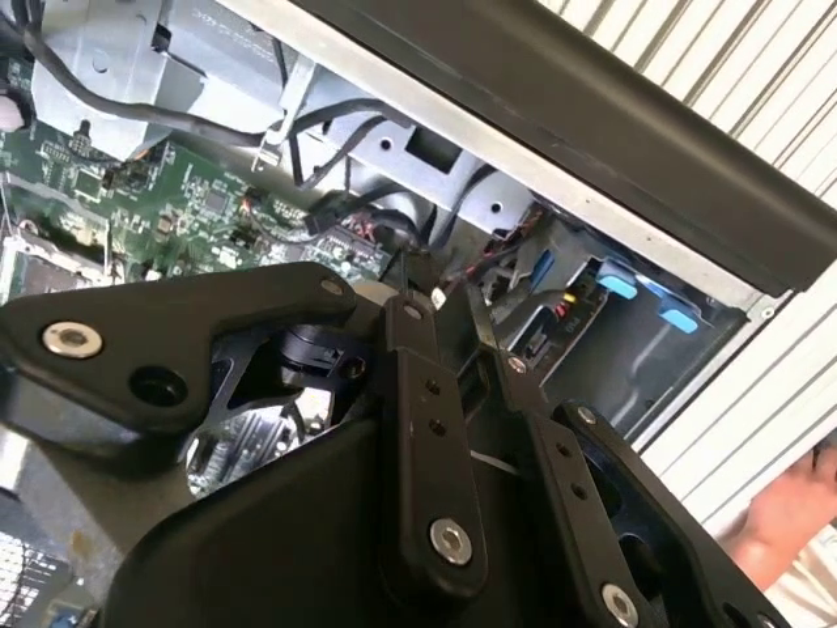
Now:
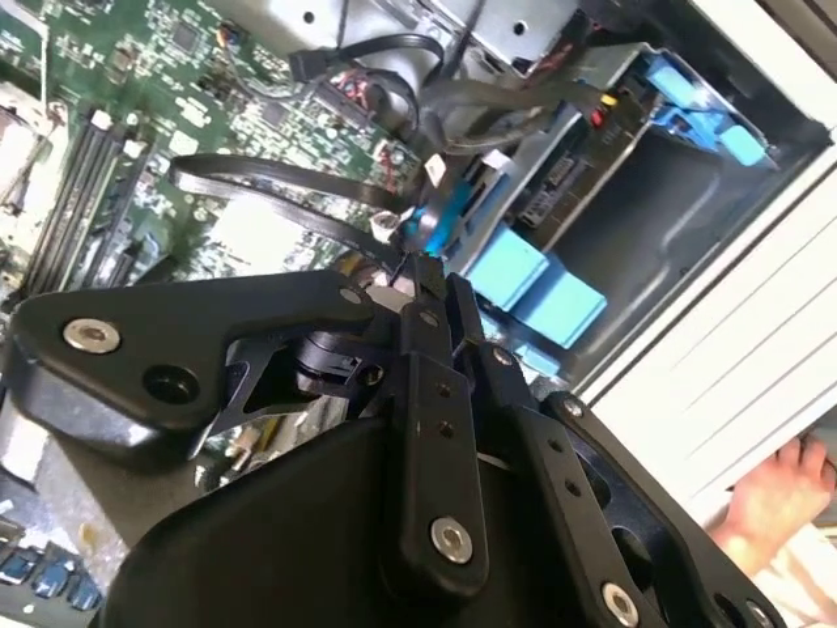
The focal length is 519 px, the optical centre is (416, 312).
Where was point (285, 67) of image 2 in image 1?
[302, 215]
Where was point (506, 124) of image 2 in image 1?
[493, 278]
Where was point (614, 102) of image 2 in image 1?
[573, 299]
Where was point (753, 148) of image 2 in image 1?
[690, 324]
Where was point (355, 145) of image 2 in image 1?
[366, 270]
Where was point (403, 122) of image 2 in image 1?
[405, 246]
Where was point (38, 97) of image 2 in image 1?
[101, 263]
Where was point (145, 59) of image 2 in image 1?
[184, 221]
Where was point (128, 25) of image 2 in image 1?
[168, 197]
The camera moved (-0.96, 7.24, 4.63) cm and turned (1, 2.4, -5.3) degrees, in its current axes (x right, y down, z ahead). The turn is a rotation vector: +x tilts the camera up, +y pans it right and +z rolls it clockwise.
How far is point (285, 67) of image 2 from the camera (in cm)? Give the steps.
Match in image 1: (302, 215)
Lens distortion: small
Without the rotation = (302, 215) rotated by (-1, -2.4, 5.3) degrees = (289, 212)
Disparity in y = 212 - 67 = 145 px
Pixels from centre = 212 - 312 = -100 px
Depth = (focal length · move down - pixels from centre · move ahead) / disparity = (519 · 7.24 - (-100) · 4.63) / 145 = (3757.56 - (-463)) / 145 = 4220.56 / 145 = 29.1 cm
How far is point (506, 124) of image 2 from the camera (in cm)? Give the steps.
Match in image 1: (493, 278)
Lens distortion: small
Without the rotation = (493, 278) rotated by (-1, -2.4, 5.3) degrees = (473, 293)
Disparity in y = 293 - 124 = 169 px
Pixels from centre = 293 - 312 = -19 px
Depth = (focal length · move down - pixels from centre · move ahead) / disparity = (519 · 7.24 - (-19) · 4.63) / 169 = (3757.56 - (-87.97)) / 169 = 3845.53 / 169 = 22.8 cm
